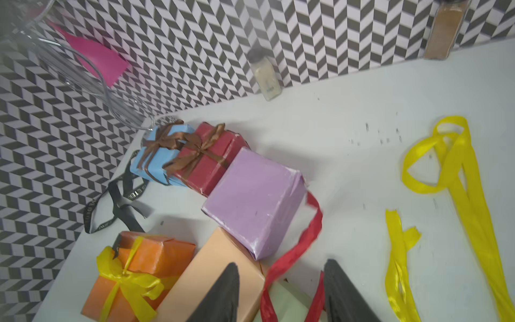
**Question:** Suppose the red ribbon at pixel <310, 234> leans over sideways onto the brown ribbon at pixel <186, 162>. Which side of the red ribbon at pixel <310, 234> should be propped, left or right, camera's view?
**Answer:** left

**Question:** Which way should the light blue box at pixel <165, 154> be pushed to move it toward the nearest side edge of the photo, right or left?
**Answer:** left

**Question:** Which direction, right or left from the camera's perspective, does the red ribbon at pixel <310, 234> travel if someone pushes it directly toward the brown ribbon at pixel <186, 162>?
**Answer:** left

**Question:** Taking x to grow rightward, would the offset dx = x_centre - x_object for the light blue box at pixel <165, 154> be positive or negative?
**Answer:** positive

